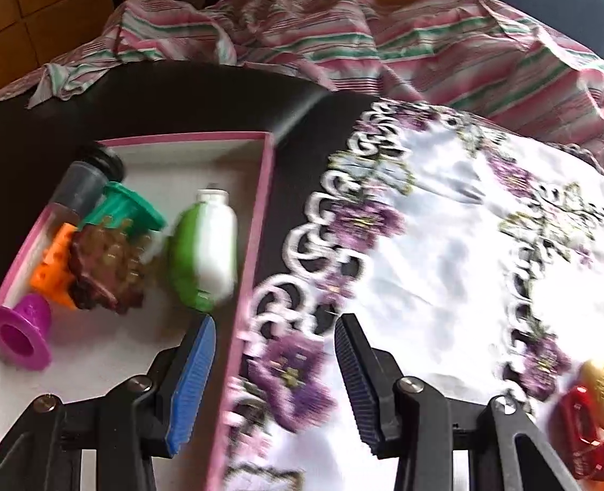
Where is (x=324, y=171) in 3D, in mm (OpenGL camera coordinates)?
(21, 66, -292)

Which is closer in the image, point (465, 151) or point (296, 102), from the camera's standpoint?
point (465, 151)

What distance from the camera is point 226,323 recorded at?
19.7 centimetres

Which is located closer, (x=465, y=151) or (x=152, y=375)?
(x=152, y=375)

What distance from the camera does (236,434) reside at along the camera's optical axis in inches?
6.19

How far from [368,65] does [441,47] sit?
0.533 ft

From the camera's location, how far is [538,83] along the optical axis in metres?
0.39

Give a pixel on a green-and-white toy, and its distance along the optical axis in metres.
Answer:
(203, 255), 0.168 metres

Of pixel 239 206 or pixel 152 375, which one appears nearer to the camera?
pixel 152 375

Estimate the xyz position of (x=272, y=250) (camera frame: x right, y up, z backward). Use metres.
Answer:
(-0.021, -0.004, -0.236)

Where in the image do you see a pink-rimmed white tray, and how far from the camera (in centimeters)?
[13, 400], 14.6 centimeters

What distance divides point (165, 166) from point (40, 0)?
1.01 m

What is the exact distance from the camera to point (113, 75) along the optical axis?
47.3 cm

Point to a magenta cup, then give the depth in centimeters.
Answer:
(19, 330), 15.6 centimeters

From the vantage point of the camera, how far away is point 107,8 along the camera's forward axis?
32.10 inches

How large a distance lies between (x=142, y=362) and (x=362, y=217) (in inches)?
7.62

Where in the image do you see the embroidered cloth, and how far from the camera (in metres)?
(469, 265), 0.238 metres

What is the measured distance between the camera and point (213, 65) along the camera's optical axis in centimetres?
46.5

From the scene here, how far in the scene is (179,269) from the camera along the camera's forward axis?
16.9 cm

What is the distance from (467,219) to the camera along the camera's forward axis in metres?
0.27

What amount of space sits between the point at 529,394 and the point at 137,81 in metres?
0.63
